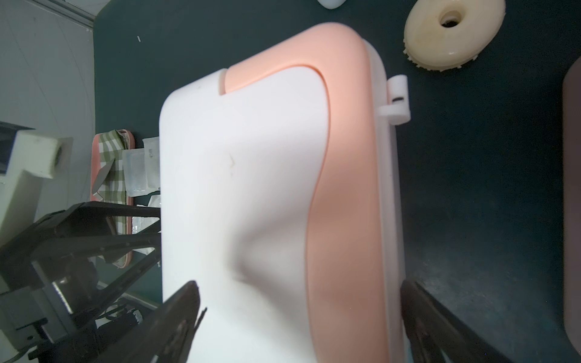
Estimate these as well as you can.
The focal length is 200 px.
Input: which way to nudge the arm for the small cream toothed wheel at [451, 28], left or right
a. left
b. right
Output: b.
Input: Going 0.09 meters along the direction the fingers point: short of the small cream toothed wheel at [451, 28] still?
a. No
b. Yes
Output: b.
